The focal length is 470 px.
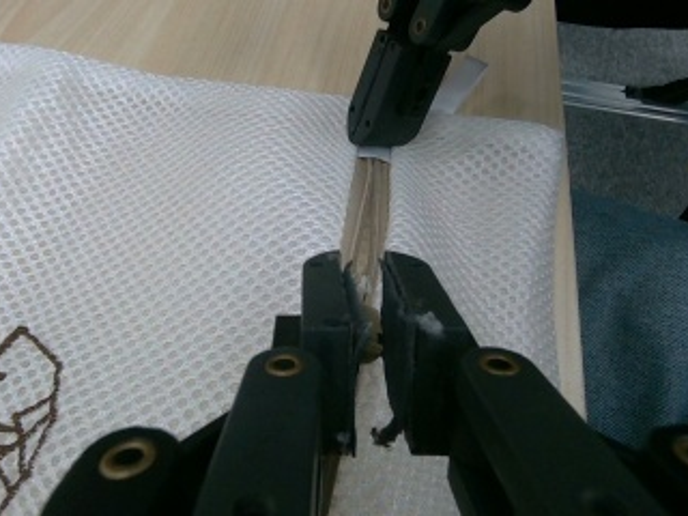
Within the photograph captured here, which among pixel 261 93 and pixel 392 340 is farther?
pixel 261 93

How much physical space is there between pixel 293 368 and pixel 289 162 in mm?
118

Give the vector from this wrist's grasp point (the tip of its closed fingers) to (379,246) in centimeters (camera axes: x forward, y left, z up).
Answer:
(4.4, -0.6, 1.0)

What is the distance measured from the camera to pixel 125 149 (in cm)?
17.6

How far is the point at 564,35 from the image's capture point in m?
1.23

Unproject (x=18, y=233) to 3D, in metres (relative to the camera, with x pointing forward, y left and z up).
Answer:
(0.154, 0.112, 0.008)

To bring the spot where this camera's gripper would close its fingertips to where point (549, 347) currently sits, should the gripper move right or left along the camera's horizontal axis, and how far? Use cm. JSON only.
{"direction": "right", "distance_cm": 5.9}

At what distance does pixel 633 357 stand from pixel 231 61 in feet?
0.73

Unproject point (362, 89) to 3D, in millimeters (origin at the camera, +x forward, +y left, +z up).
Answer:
(167, -6, 61)

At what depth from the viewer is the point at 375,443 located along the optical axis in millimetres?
103

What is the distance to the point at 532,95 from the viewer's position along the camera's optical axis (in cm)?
21.4

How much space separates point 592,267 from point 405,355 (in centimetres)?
17.9

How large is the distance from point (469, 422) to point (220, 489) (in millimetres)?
35

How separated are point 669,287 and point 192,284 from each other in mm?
199

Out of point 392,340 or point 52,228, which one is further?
point 52,228

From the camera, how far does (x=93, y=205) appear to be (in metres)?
0.16

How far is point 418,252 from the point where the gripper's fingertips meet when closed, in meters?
0.04

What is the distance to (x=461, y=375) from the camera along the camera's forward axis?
0.07 meters

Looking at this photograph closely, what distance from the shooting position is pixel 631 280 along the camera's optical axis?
0.21 metres

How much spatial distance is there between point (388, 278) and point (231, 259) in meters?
0.08

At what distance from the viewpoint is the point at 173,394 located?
0.13 metres

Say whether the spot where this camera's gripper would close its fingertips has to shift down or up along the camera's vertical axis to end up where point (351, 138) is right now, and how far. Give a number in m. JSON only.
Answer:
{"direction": "up", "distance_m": 0.052}

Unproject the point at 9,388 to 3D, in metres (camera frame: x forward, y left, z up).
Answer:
(0.130, 0.097, -0.038)

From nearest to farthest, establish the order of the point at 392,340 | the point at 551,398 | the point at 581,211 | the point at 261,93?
the point at 551,398 < the point at 392,340 < the point at 261,93 < the point at 581,211

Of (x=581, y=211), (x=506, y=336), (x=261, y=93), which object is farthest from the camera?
(x=581, y=211)

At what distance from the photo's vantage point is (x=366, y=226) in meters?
0.16
